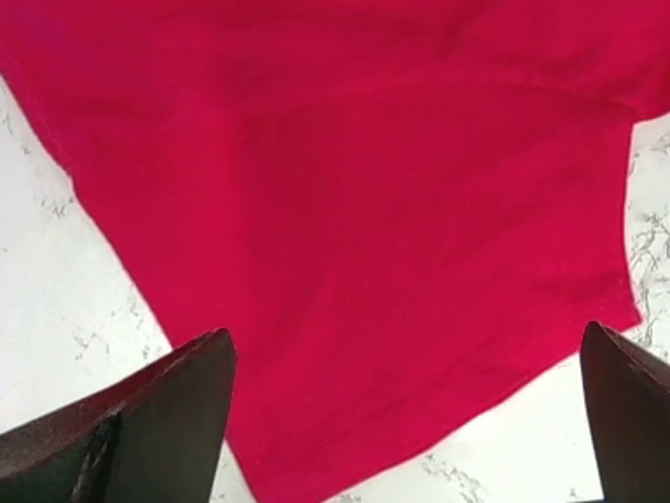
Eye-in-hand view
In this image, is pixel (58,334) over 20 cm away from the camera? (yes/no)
Yes.

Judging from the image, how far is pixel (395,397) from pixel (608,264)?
Pixel (608,264) lies at a distance from pixel (395,397) of about 11.0 cm.

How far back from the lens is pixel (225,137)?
The photo places pixel (225,137) at a depth of 26.6 cm.

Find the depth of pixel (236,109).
The camera depth at pixel (236,109) is 26.3 cm.

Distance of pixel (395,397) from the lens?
The camera depth at pixel (395,397) is 29.7 cm.

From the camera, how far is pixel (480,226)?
The camera's distance to pixel (480,226) comes out to 28.2 cm.

